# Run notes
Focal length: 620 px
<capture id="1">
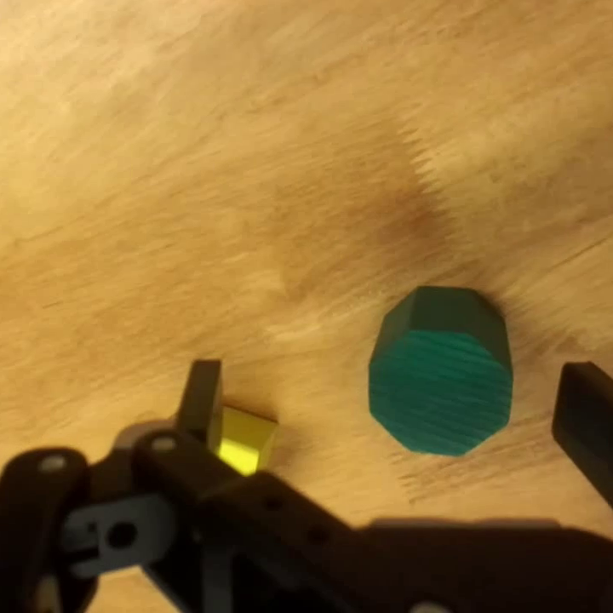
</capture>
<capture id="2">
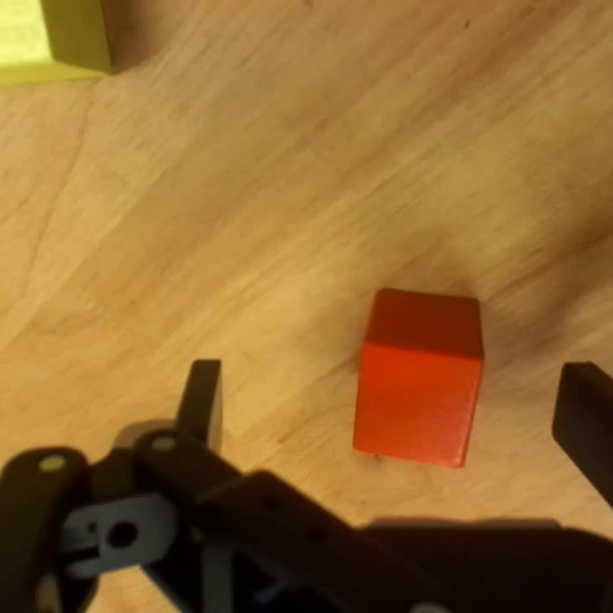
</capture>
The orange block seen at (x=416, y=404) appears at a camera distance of 5.9 inches.
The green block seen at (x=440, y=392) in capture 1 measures 1.4 inches across.
